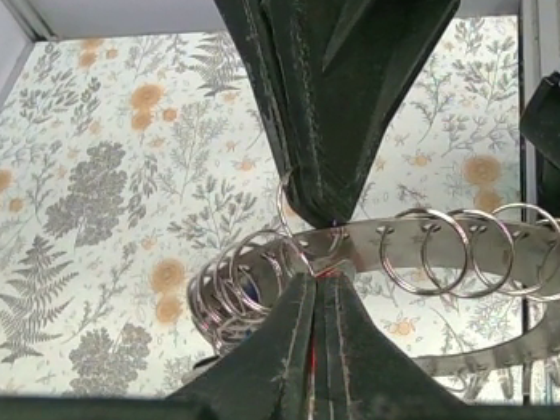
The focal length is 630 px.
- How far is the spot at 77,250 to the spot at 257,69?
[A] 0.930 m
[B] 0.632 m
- B
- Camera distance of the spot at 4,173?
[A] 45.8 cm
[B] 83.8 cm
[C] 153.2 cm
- B
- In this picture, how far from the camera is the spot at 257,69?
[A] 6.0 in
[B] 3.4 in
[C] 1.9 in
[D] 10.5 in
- A
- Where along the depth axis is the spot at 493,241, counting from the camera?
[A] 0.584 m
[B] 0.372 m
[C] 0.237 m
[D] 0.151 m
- D
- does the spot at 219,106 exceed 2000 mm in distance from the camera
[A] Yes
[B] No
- B
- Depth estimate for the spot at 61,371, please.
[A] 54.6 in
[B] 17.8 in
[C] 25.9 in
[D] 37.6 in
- C
